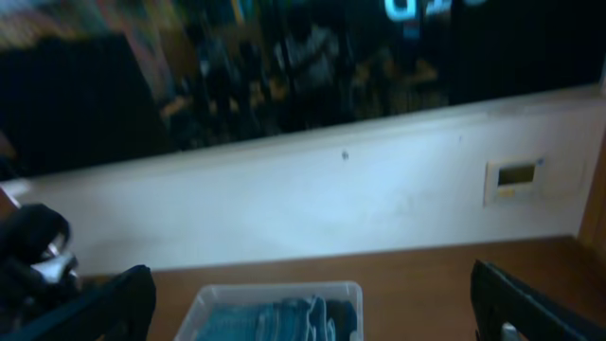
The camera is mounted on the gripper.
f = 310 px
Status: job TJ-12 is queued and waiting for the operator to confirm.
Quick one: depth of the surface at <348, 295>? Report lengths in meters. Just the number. 0.675
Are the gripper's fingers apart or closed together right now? The gripper is open, with its fingers wide apart.
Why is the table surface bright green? It isn't green; it's brown.
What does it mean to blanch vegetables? Boil briefly, then cool in ice water
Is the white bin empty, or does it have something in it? It has some bluish, cloth-like material in it.
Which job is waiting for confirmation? Job TJ-12
